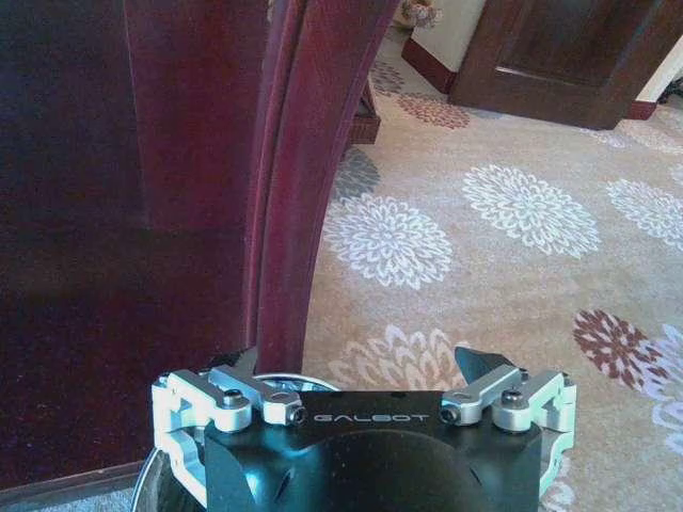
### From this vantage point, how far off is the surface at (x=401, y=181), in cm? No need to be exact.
It's about 120 cm away.

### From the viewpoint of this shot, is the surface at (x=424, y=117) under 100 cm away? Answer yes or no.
No

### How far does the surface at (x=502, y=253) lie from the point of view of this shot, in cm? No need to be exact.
107 cm or so.

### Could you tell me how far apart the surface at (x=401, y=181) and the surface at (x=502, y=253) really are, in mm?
Looks like 343 mm.

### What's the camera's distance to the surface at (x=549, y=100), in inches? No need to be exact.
Its depth is about 70 in.

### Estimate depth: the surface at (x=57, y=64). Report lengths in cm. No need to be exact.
Approximately 55 cm.

